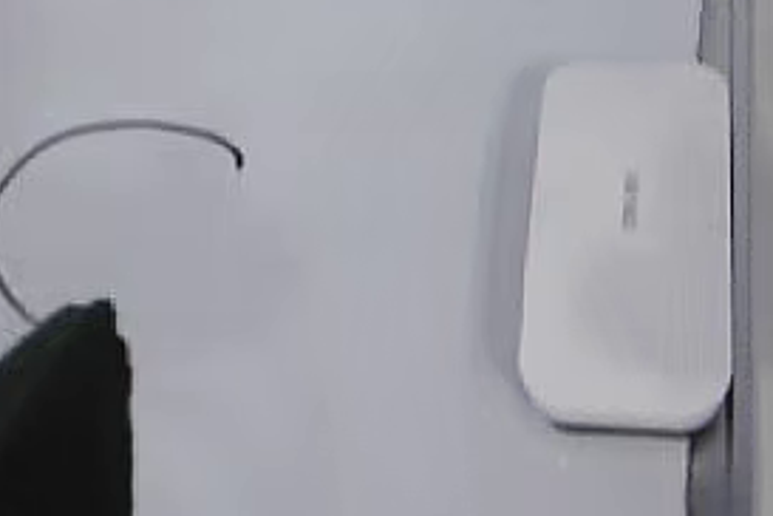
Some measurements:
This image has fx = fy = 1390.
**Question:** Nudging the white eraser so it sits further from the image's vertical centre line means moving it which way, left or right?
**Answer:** right

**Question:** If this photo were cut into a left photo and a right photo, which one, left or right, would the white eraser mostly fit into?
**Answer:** right

